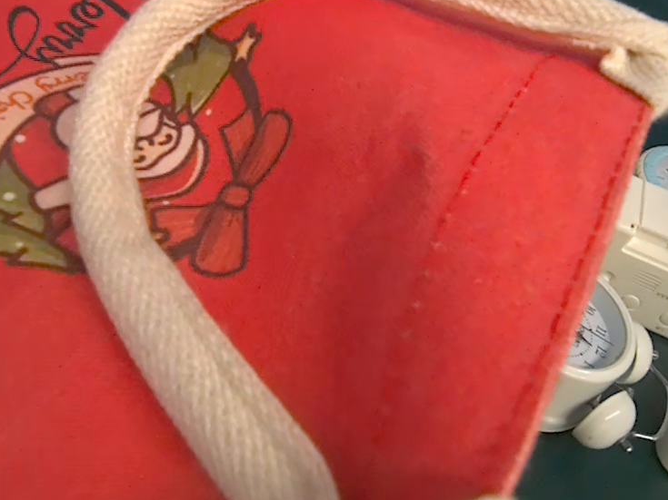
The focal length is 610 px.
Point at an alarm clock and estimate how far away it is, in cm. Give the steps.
Pixel: (613, 348)
Opposite edges: (580, 440), (628, 315)
Span in the image = √((628 − 580)² + (440 − 315)²) = 134 px
Real span ≈ 6.3 cm
Distance from the camera = focal length × real span ÷ span in the image = 610 × 6.3 ÷ 134 = 28.7 cm
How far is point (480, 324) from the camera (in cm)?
9.2
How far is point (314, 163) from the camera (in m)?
0.13
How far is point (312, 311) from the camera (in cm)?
10.9
